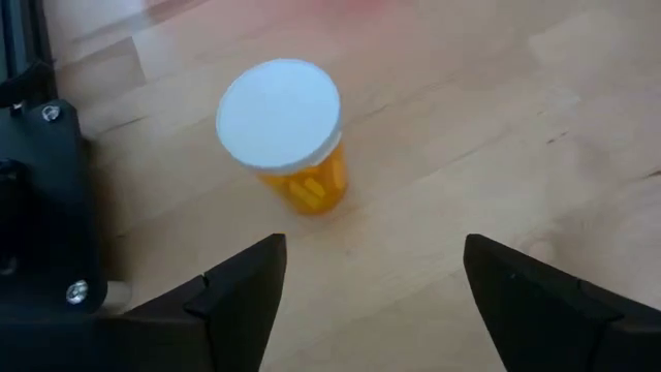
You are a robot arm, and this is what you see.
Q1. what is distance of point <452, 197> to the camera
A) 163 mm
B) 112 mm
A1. A) 163 mm

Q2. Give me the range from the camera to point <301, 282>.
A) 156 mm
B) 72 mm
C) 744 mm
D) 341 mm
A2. A) 156 mm

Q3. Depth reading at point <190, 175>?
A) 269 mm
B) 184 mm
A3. B) 184 mm

